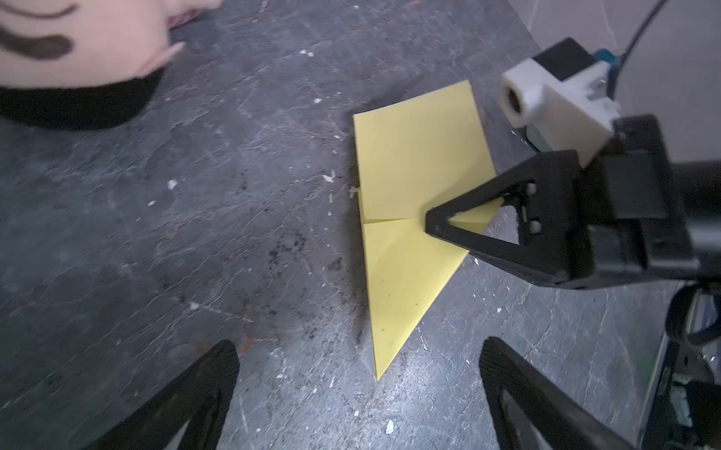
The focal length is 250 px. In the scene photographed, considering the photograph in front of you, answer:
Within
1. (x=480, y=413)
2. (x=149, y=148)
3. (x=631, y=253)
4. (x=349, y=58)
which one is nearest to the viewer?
(x=631, y=253)

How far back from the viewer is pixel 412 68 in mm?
309

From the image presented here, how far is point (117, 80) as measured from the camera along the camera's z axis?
0.127 metres

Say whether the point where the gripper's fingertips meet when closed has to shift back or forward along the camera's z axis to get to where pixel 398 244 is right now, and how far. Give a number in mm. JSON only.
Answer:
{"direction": "forward", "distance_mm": 88}

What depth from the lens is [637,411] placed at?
277 millimetres

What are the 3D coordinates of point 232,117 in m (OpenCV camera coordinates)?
(-0.102, -0.072, 0.203)

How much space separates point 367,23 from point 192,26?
7.35 inches

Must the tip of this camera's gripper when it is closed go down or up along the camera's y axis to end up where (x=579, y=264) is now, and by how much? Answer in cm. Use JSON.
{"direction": "up", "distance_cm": 2.8}

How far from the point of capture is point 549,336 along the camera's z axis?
0.262m

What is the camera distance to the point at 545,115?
168 mm

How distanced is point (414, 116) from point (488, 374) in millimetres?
175

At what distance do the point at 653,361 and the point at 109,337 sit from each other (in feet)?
1.799

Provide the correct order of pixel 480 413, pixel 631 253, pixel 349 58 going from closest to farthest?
pixel 631 253, pixel 480 413, pixel 349 58

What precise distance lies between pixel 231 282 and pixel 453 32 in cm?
42.3

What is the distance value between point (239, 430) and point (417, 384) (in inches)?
4.90

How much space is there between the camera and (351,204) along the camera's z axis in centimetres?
21.9

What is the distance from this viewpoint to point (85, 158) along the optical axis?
6.20 inches

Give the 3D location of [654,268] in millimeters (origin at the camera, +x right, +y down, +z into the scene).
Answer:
(111, 20, 95)

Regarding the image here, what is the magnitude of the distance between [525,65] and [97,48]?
0.239 meters

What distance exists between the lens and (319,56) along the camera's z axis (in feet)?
0.845

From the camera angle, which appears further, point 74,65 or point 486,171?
point 486,171

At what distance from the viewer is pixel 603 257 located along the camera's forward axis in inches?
4.04

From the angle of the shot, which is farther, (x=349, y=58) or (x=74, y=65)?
(x=349, y=58)

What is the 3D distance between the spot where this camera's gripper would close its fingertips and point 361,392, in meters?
0.107

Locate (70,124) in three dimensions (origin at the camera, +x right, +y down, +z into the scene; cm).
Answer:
(-16.1, -4.6, 13.9)

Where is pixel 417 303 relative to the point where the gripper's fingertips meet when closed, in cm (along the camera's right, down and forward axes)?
(4.0, 0.6, 7.7)

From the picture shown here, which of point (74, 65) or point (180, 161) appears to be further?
point (180, 161)
